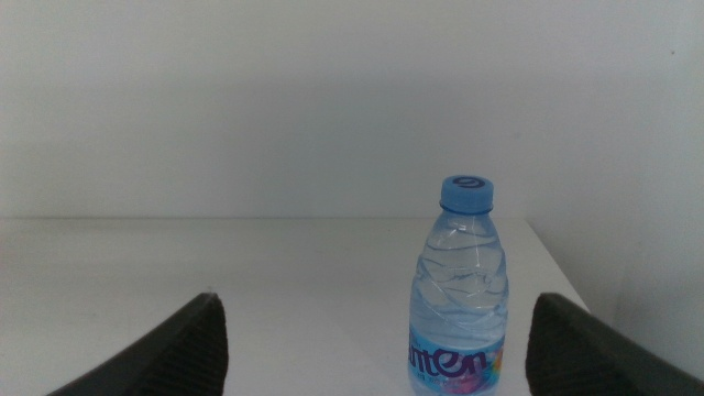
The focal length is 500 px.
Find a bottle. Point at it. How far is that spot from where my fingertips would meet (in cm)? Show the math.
Where the fingertips would meet: at (375, 334), depth: about 11.9 cm
Bottle: at (460, 281), depth: about 30.3 cm
Forward = object depth - fingertip depth = 30.3 - 11.9 = 18.4 cm
Right of the fingertips: about 6.3 cm
Down from the fingertips: about 1.7 cm
Total distance = sqrt(forward^2 + right^2 + down^2) = sqrt(18.4^2 + 6.3^2 + 1.7^2) = 19.5 cm
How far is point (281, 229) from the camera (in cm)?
63.3
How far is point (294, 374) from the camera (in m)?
0.385
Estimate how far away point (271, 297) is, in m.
0.487
